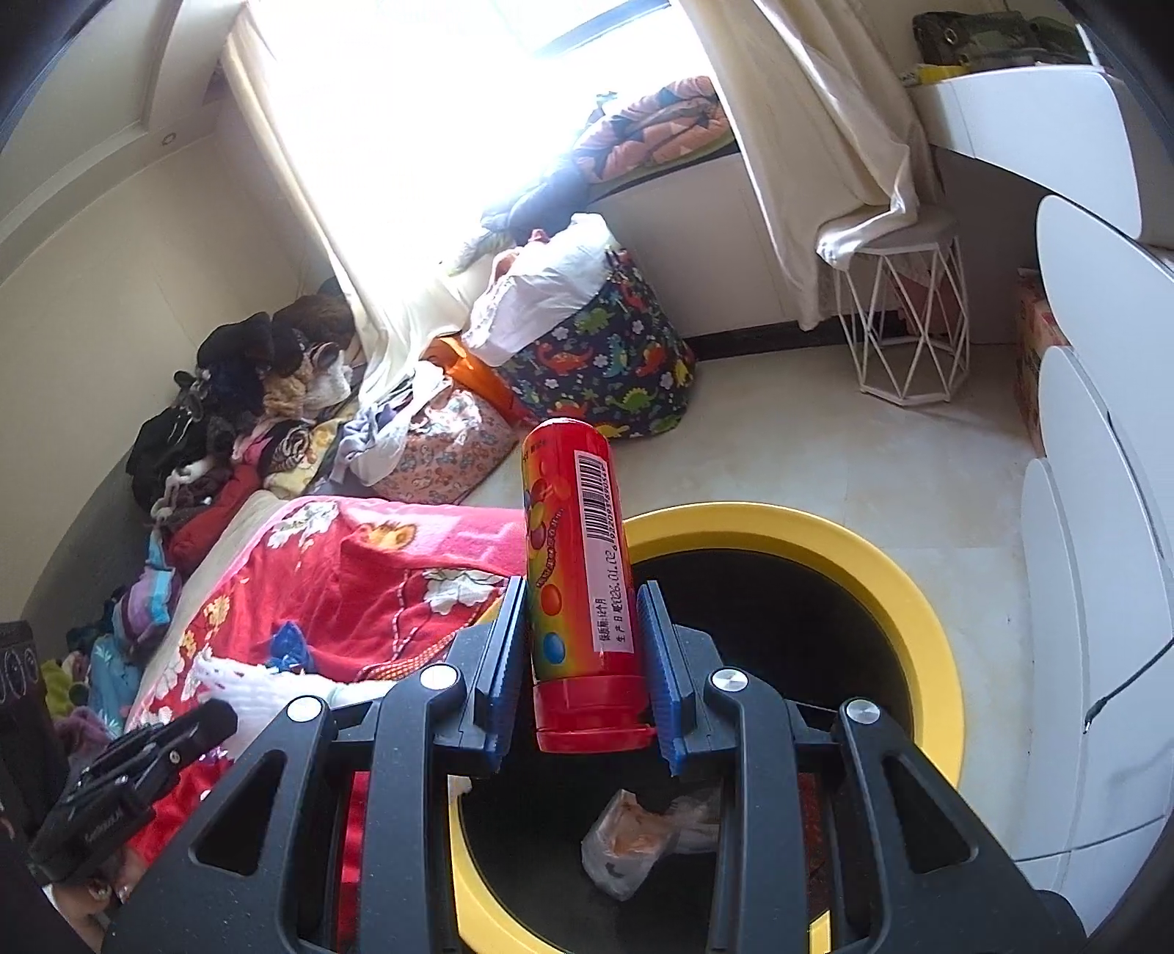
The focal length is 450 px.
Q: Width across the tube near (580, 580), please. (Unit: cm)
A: 2.6 centimeters
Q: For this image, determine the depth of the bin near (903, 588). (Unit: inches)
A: 6.2 inches
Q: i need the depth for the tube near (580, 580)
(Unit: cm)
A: 10.5 centimeters
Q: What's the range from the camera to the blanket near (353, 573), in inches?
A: 15.4 inches
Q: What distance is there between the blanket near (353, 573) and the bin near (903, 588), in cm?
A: 43.6 centimeters
